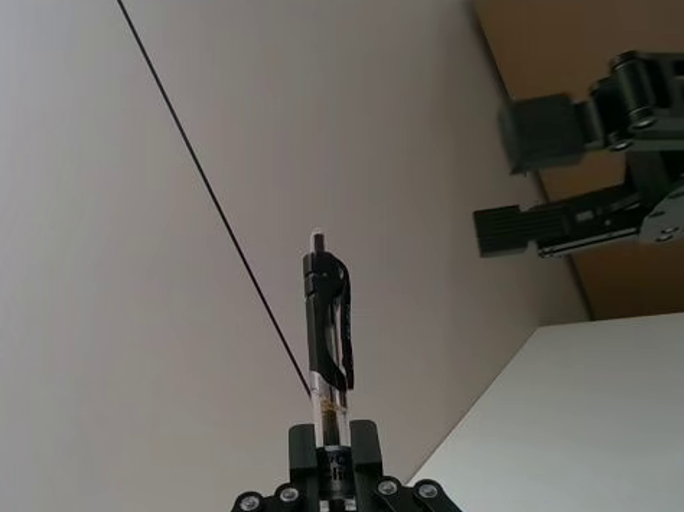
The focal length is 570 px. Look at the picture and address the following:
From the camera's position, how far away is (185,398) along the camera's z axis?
1.590 ft

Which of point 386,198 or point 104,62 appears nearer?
point 104,62

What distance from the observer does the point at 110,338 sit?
0.45m

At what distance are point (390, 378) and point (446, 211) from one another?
25.8 centimetres

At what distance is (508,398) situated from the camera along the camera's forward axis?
0.74 m

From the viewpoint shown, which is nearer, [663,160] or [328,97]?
[663,160]

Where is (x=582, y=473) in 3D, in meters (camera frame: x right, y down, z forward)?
(0.229, 0.208, 0.556)

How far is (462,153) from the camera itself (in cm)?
84.7

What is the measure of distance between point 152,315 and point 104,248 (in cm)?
6.9

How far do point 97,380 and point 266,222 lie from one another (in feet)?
0.74

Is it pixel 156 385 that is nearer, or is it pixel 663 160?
pixel 663 160

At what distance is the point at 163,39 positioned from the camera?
53.2cm

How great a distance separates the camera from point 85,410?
1.399 ft

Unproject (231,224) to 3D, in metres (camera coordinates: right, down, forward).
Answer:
(-0.108, -0.031, 0.552)

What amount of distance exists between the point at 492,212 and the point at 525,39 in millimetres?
725

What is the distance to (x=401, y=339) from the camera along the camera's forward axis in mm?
690

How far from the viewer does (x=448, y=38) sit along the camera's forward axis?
2.845ft

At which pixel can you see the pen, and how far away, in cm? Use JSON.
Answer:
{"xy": [329, 346], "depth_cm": 18.4}
